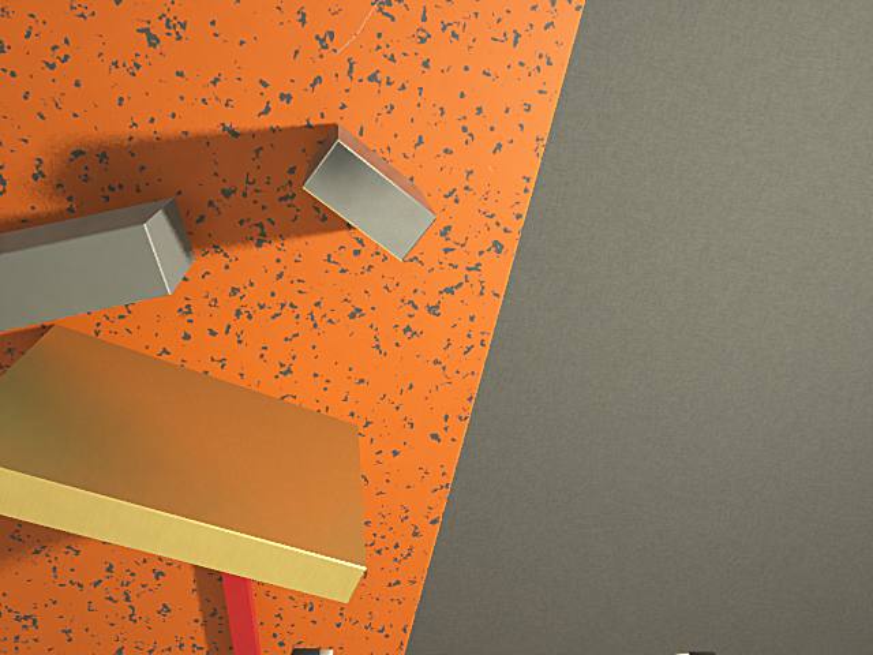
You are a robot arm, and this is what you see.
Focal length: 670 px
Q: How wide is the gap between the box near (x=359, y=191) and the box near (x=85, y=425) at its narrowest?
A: 5.8 in
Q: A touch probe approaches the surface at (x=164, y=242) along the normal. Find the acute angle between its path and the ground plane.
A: 0 deg
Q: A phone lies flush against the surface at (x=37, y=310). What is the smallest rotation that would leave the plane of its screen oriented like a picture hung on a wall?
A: 90 deg
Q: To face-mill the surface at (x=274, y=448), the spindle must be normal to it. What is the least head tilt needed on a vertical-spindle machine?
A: 90 deg
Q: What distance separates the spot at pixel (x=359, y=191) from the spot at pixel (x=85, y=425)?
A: 7.6 in
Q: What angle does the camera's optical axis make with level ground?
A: 67 deg
